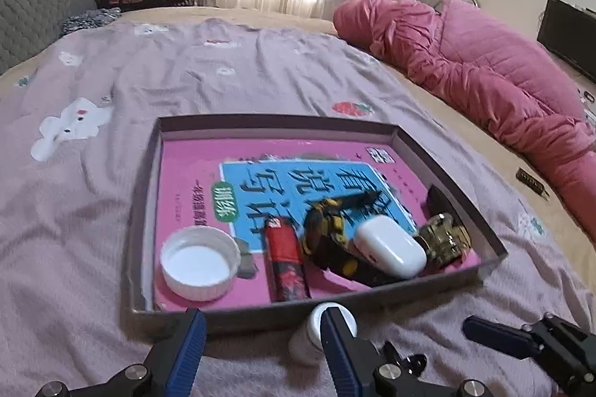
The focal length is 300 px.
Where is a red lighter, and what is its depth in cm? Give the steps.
Location: (285, 260)
Edge pixels: (271, 261), (302, 256)
Size in pixels = sqrt((302 - 271)**2 + (261 - 256)**2) = 31 px
Physical size ~ 2.2 cm
Distance = focal length * physical size / size in pixels = 300 * 2.2 / 31 = 21.3 cm
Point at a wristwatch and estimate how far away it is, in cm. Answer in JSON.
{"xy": [324, 222], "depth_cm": 18.5}
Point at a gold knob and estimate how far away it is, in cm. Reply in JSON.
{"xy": [443, 236], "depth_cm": 20.1}
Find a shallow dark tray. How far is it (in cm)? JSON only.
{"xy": [307, 123], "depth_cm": 32.2}
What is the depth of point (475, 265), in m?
0.189
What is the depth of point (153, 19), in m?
0.899
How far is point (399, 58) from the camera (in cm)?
74.1
